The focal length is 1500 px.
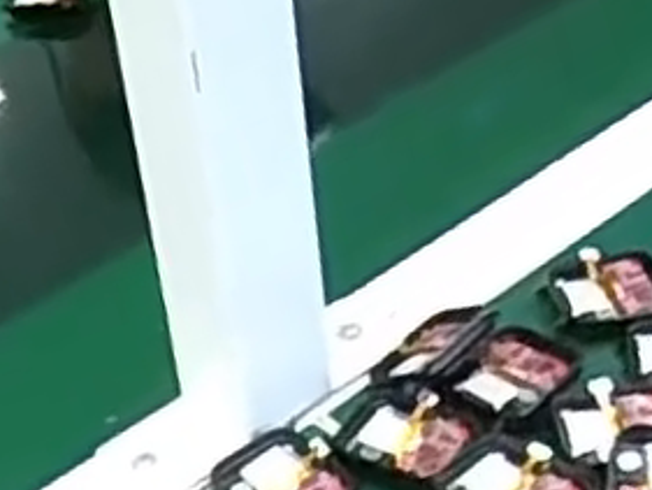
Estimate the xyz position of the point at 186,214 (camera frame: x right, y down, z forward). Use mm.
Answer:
(-45, -10, 485)

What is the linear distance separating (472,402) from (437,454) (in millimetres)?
27

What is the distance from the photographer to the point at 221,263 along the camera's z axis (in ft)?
1.597

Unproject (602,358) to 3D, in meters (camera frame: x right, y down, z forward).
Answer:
(0.097, 0.040, 0.533)

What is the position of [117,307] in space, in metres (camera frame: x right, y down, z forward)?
(-0.086, 0.026, 0.613)

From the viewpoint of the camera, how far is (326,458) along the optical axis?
0.501 meters

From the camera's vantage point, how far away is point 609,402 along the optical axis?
0.511m

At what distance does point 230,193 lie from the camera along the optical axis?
0.466 meters

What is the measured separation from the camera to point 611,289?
0.561 metres

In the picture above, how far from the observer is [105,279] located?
61.3cm

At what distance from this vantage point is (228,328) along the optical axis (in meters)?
0.502

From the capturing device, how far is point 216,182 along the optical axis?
462mm

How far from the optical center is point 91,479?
0.503 meters

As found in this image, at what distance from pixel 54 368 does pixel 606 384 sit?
0.225 m

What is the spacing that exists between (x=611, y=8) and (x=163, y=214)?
315mm
